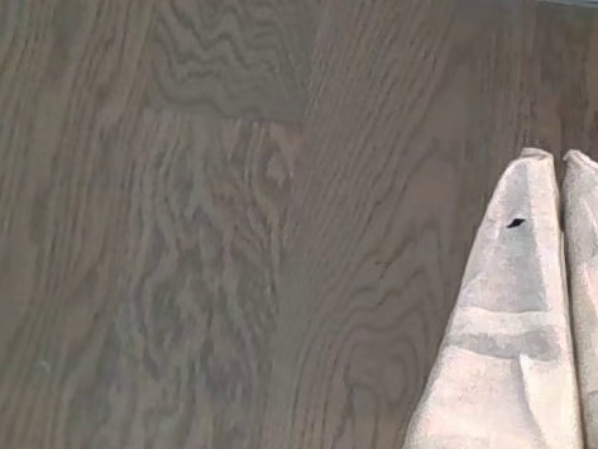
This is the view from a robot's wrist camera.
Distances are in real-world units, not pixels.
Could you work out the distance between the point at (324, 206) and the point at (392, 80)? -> 0.120 metres
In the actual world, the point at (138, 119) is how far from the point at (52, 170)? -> 0.079 metres
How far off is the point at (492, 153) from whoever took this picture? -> 0.666 metres
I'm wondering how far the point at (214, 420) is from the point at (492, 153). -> 0.309 metres
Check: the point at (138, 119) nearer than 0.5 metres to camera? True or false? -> False
